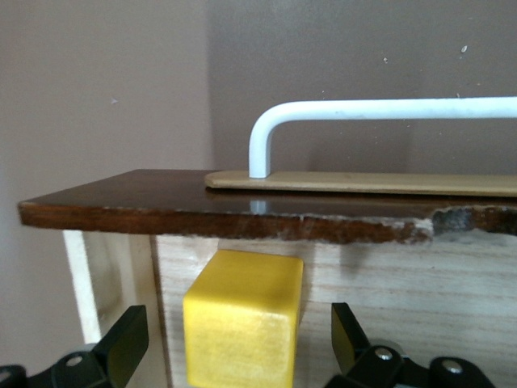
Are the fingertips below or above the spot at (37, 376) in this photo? Above
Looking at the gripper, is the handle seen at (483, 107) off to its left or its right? Right
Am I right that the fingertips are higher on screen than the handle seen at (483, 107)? No
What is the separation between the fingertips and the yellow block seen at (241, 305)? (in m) ~0.04 meters
